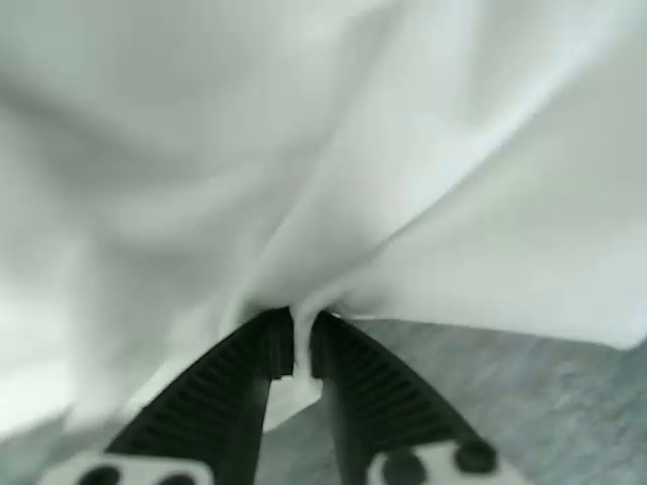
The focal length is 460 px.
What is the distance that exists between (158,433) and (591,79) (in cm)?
14.1

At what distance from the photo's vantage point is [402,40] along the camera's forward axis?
11.8 cm

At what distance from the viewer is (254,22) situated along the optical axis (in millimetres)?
113

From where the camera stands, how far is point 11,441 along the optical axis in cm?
15.5

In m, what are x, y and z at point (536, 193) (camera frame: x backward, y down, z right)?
(-0.139, -0.015, 0.065)

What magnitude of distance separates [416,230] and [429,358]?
1.59 inches

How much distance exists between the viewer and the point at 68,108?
0.119m

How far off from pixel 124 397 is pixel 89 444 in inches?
1.07

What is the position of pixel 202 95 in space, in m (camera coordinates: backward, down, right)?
(-0.121, -0.039, -0.031)

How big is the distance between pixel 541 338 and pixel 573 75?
3.04 inches

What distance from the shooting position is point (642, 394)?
157mm

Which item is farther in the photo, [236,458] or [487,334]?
[487,334]

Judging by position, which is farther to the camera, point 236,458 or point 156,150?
point 156,150

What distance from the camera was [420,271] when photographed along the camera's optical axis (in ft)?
0.487

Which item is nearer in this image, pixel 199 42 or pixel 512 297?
pixel 199 42

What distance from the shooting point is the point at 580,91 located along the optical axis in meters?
0.125

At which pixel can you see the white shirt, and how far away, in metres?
(334,183), 0.135 metres

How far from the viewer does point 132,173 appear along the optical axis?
0.131 m
